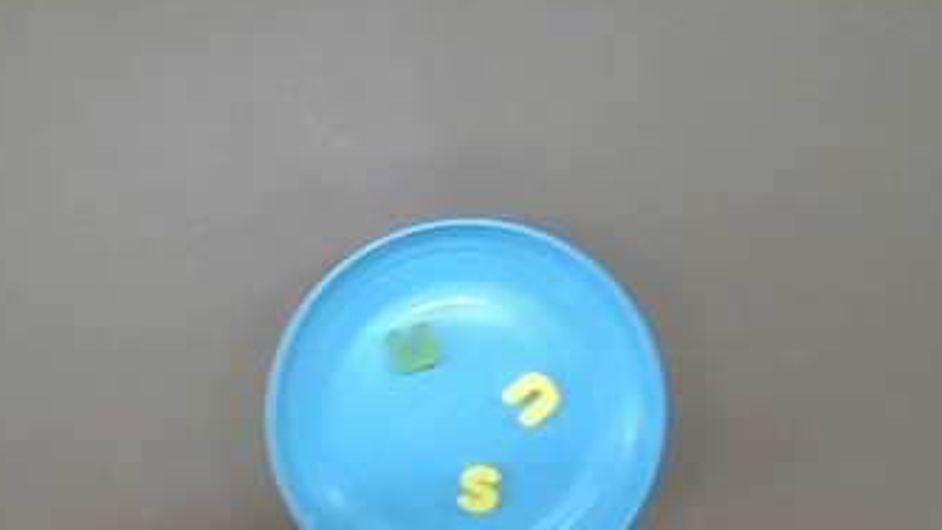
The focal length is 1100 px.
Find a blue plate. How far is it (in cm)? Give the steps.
Location: (463, 387)
Opposite edges: (266, 415), (667, 415)
Span in the image = 667 - 266 = 401 px
True span ≈ 20.0 cm
Distance from the camera = focal length * true span / span in the image = 1100 * 20.0 / 401 = 54.9 cm
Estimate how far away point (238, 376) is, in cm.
56.3
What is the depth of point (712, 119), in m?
0.56
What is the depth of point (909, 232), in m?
0.57
